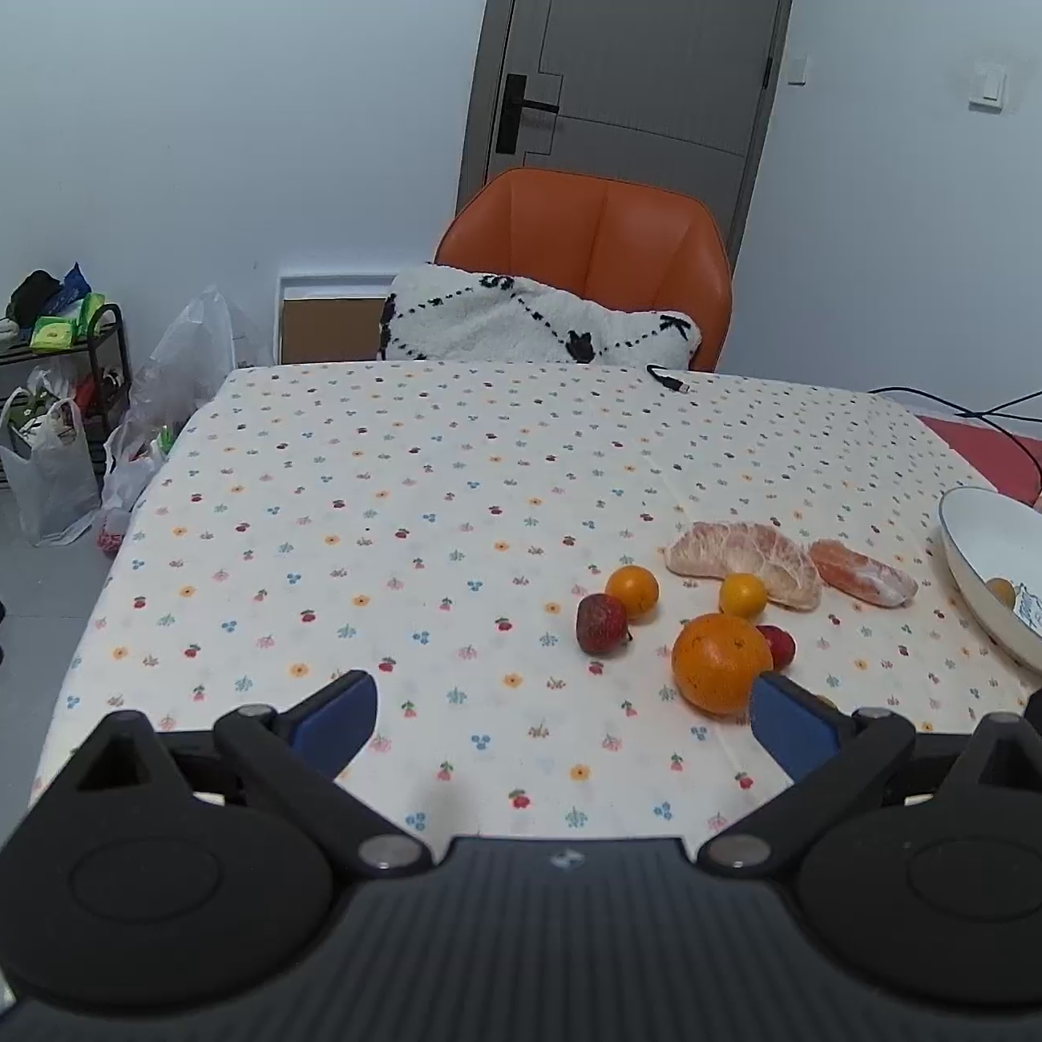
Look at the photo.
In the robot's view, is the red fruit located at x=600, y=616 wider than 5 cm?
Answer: No.
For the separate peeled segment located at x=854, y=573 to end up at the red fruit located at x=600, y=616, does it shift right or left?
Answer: Left.
